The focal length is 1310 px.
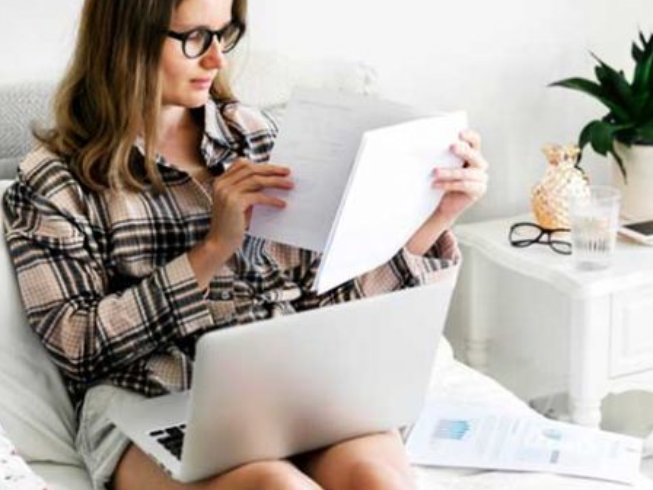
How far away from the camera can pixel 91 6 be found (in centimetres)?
176

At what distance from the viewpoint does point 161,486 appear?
1555mm

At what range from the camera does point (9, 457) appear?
147cm

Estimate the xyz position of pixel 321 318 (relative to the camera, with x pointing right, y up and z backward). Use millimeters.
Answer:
(-5, -75, -1332)

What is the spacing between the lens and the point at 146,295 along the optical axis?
167 centimetres

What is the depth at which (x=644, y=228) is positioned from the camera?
2236 mm

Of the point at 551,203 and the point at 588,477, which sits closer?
the point at 588,477

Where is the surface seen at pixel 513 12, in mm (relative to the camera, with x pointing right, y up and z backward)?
(350, 435, -2463)

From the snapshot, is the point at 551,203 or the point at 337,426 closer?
the point at 337,426

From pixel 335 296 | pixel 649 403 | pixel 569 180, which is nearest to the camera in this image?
pixel 335 296

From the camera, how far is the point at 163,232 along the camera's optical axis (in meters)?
1.75

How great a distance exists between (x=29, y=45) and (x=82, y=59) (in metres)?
0.32

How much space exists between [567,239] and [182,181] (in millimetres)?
764

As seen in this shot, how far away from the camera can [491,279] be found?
8.21 ft

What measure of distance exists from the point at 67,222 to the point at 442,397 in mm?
588

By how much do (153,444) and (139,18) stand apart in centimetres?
56

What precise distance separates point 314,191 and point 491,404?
0.44m

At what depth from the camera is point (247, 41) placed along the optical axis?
7.11ft

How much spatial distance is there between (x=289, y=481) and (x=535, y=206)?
38.5 inches

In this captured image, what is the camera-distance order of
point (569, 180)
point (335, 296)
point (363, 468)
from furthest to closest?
1. point (569, 180)
2. point (335, 296)
3. point (363, 468)

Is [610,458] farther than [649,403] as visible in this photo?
No

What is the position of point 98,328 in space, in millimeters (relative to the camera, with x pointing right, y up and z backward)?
(-290, -107, -1654)

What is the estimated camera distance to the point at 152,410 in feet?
5.41
